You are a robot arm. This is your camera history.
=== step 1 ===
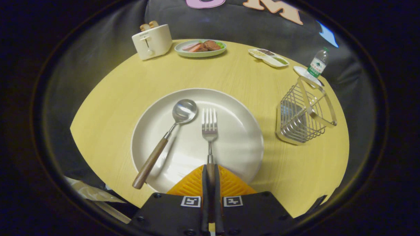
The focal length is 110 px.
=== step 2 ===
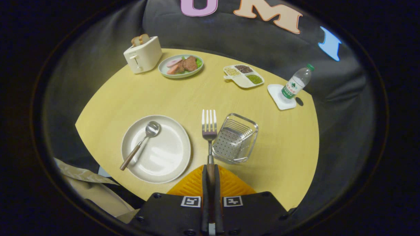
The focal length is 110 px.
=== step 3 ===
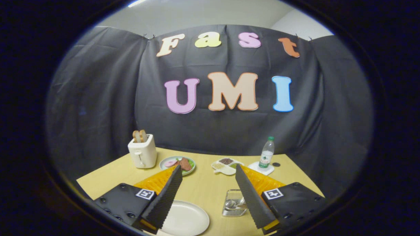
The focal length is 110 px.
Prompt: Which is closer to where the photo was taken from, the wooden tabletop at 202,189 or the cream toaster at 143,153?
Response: The wooden tabletop

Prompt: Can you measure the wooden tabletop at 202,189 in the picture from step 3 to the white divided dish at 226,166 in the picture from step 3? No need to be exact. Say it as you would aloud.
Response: Twenty-two centimetres

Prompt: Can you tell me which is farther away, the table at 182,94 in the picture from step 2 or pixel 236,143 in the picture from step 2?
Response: The table at 182,94 in the picture from step 2

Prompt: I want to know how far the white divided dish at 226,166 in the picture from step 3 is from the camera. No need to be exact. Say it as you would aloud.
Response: Fifty-seven centimetres

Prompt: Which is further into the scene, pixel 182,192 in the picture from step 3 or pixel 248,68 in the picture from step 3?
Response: Pixel 248,68 in the picture from step 3

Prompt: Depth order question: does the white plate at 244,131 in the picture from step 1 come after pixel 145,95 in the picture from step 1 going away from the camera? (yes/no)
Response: No

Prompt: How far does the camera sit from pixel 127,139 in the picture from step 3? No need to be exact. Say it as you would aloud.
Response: Eighty-nine centimetres

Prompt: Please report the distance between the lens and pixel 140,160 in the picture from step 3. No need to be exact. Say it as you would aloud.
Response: Fifty centimetres

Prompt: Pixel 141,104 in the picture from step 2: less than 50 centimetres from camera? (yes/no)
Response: Yes

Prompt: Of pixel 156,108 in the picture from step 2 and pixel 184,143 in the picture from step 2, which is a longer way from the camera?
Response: Pixel 156,108 in the picture from step 2

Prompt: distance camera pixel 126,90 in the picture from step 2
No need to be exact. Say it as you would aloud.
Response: Forty-one centimetres

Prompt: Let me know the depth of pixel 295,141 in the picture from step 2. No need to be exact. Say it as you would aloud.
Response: Thirty-two centimetres

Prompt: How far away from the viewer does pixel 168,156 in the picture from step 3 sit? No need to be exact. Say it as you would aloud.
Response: Sixty-eight centimetres

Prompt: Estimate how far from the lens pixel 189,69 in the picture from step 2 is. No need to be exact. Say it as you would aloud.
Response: Forty-three centimetres

